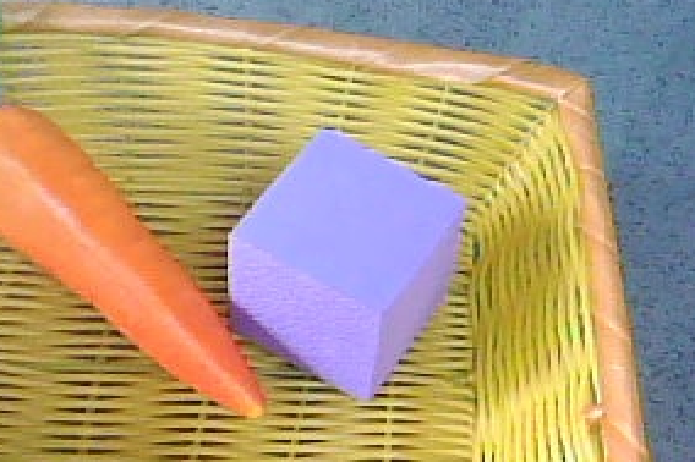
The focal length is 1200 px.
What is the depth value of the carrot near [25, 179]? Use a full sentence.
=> From the look of it, the carrot near [25, 179] is 40.4 cm from the camera.
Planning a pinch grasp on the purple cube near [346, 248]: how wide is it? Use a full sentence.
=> The true width of the purple cube near [346, 248] is 7.4 cm.
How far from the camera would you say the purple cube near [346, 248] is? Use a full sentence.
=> The range from the camera to the purple cube near [346, 248] is 39.8 cm.
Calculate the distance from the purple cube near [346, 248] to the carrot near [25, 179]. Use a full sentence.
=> A string stretched from the purple cube near [346, 248] to the carrot near [25, 179] would measure 11.0 cm.
